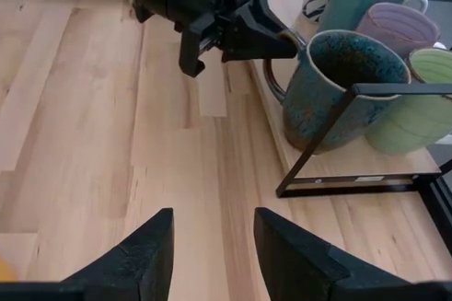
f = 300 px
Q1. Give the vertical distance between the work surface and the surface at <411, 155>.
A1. 4.7 cm

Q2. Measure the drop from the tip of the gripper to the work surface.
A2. 22.2 cm

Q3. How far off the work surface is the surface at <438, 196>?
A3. 1.8 cm

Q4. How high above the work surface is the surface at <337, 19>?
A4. 10.4 cm

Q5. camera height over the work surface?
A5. 32.2 cm

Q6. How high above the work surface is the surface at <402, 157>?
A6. 4.7 cm

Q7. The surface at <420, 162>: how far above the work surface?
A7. 4.7 cm

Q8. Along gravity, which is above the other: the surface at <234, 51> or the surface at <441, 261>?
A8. the surface at <234, 51>

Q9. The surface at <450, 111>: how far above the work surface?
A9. 14.1 cm

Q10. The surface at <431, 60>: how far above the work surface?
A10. 14.7 cm

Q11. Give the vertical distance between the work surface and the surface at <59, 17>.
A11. 0.0 cm

